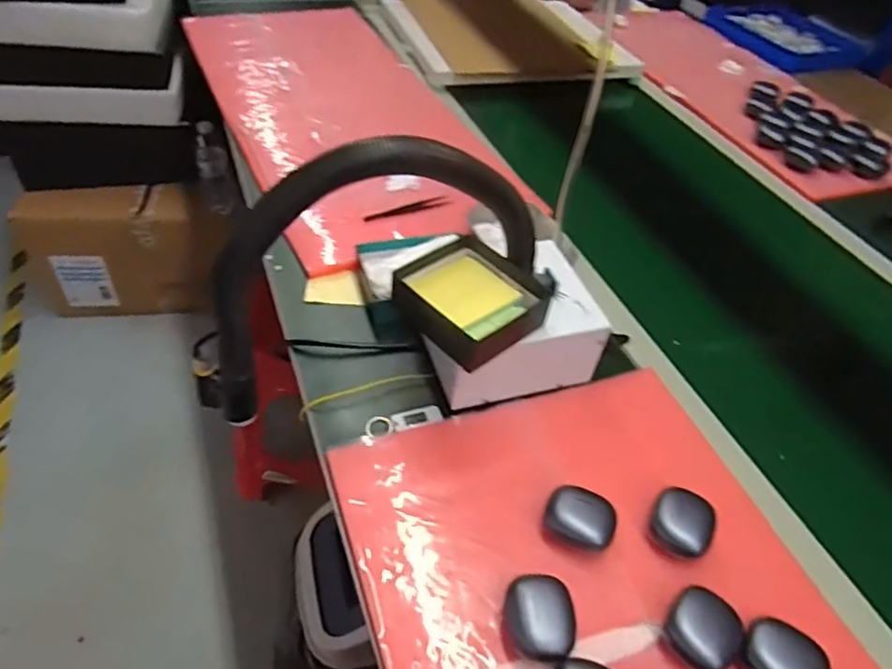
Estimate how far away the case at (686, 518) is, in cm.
49.1
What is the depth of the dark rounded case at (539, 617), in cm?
43.2
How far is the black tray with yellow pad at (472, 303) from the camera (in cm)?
53.0
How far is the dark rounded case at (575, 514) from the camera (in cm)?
49.0
